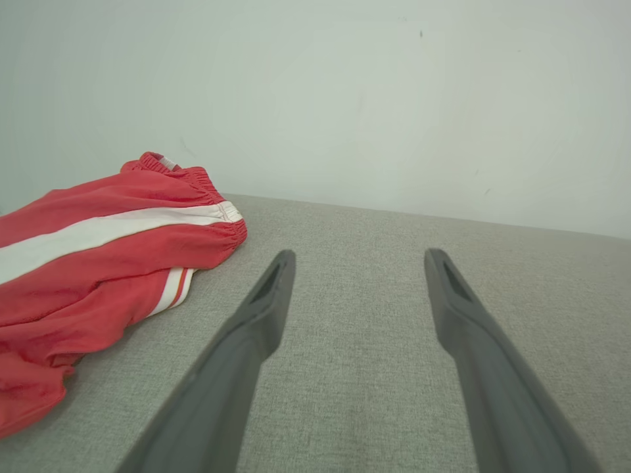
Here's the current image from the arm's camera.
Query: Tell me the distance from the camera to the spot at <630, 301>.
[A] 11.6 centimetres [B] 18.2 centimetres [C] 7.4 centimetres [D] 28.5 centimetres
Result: D
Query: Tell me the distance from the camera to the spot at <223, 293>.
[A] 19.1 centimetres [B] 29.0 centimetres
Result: B
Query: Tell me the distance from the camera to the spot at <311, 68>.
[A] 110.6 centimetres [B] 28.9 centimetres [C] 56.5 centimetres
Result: C
